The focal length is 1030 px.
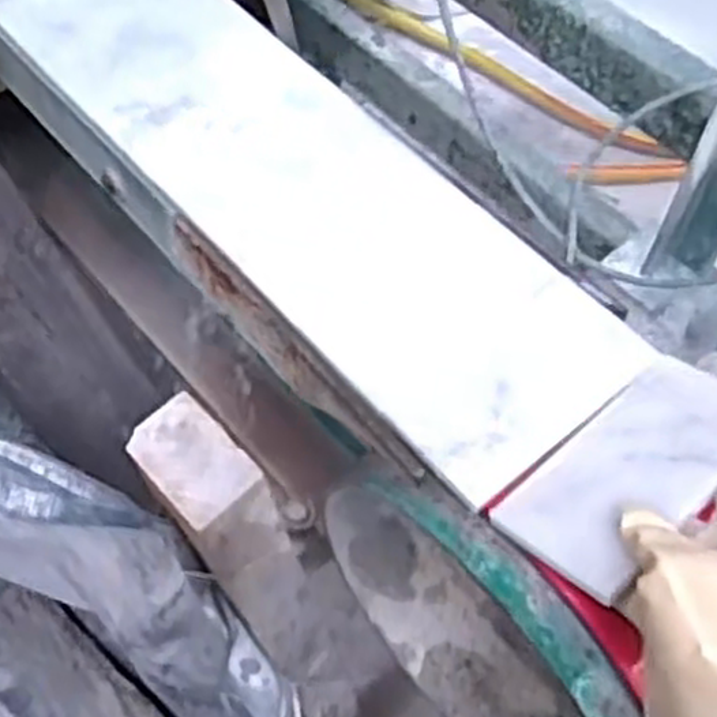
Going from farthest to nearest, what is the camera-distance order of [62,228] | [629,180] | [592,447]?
[629,180], [62,228], [592,447]

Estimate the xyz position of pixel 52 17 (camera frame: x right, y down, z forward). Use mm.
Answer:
(-224, -250, 727)

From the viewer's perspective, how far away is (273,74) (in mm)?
692

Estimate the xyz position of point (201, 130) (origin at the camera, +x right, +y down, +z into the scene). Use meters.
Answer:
(-0.105, -0.152, 0.670)

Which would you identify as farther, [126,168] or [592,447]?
[126,168]

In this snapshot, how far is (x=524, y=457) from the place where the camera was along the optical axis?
1.869ft

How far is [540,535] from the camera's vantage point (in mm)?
530

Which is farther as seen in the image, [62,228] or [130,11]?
[62,228]

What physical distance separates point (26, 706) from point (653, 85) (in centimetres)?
99.1

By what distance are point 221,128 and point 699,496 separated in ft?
1.215

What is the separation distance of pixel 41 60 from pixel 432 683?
1.732 feet

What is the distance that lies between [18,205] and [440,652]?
49.4cm

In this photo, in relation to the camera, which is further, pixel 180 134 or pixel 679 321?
pixel 679 321

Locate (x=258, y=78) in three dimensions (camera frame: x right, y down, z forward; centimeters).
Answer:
(-6.9, -19.2, 69.1)

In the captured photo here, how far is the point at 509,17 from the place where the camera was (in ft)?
4.031

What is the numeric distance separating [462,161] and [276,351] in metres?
0.913

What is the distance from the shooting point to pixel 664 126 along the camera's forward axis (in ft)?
3.727

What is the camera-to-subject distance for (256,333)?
637mm

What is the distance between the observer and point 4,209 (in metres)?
0.826

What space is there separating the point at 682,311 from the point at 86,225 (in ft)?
1.967

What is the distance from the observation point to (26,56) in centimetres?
70.1

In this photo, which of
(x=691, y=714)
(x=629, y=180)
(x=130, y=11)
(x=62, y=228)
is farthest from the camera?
(x=629, y=180)

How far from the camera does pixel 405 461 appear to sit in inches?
22.30
